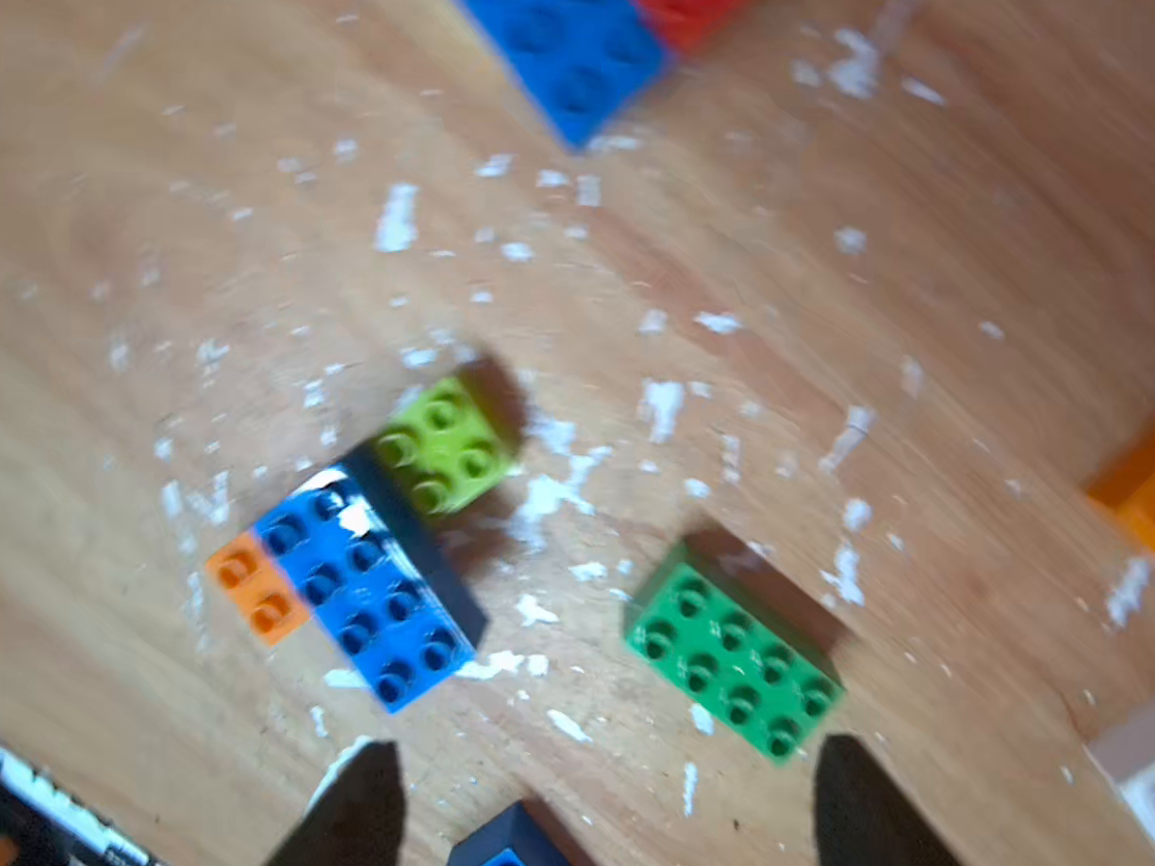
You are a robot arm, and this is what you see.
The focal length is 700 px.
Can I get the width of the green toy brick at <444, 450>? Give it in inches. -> approximately 1.2 inches
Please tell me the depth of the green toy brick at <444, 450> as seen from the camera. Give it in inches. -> approximately 8.0 inches
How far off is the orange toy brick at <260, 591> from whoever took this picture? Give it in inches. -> approximately 8.4 inches
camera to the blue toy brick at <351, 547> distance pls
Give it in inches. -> approximately 7.2 inches
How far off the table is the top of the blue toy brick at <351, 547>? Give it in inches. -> approximately 1.7 inches
